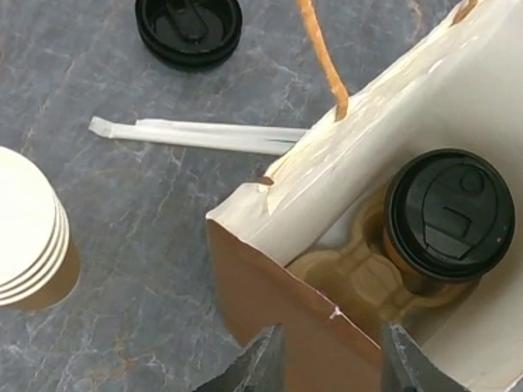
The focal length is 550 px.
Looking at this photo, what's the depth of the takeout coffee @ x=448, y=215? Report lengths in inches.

Roughly 14.0 inches.

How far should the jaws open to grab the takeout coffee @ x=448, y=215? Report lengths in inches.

Roughly 3.3 inches.

